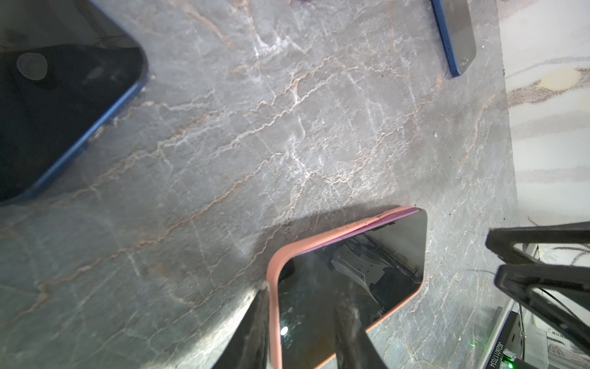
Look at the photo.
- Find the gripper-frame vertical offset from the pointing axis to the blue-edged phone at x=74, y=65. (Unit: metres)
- Go 0.089 m up.
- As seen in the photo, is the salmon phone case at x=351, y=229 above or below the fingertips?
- The salmon phone case at x=351, y=229 appears above the fingertips in the photo.
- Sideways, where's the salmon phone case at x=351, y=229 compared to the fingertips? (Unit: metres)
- It's 0.034 m to the right.
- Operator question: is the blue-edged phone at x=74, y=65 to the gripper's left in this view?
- yes
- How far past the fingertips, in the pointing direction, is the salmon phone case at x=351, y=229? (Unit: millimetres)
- It's 48 mm.
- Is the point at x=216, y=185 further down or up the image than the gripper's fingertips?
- In the image, the point at x=216, y=185 appears further up.
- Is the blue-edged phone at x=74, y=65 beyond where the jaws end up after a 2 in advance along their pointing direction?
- no
